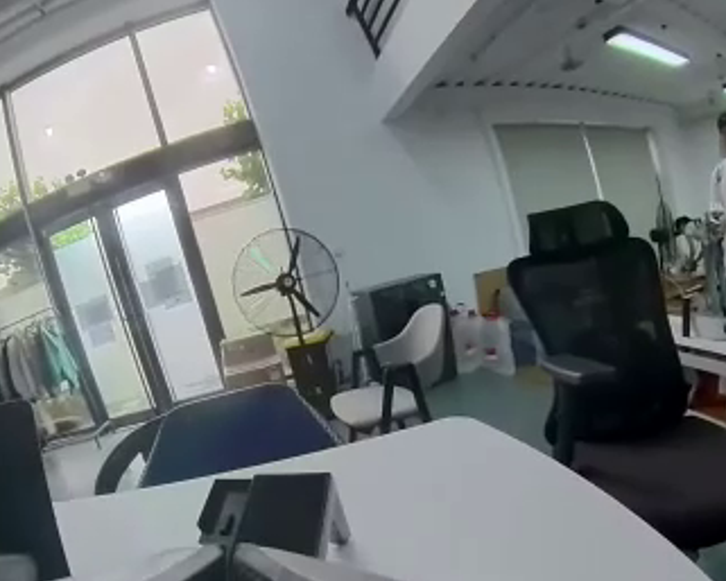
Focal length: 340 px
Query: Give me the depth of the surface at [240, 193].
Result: 3.36 meters.
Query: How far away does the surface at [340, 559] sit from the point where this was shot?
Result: 0.26 meters.
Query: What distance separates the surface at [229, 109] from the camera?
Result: 3.35 meters.
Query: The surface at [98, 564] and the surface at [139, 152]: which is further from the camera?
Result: The surface at [139, 152].
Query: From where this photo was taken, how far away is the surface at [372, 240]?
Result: 3.43 meters.
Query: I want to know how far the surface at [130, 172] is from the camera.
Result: 2.95 meters.
